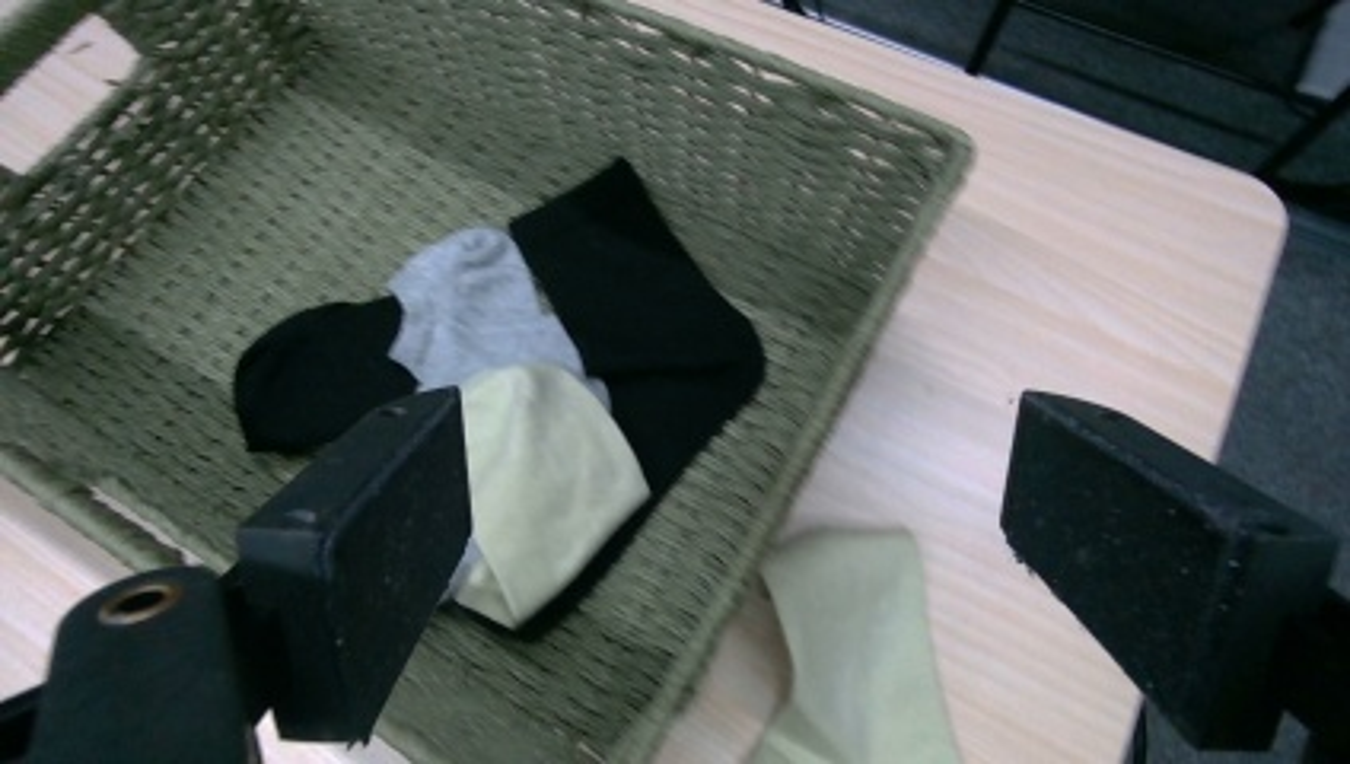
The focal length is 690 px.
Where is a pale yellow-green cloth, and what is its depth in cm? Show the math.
Pixel: (555, 472)
Edge pixels: (545, 602), (559, 370)
Apparent span = √((559 - 545)² + (602 - 370)²) = 232 px
Physical span ≈ 9.9 cm
Depth = focal length × physical span / apparent span = 690 × 9.9 / 232 = 29.4 cm
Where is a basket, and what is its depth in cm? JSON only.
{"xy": [319, 132], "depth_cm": 39.9}
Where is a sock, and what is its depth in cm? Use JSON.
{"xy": [479, 326], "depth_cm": 33.5}
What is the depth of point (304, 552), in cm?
6.2
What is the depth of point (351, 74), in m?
0.412
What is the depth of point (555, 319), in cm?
34.1
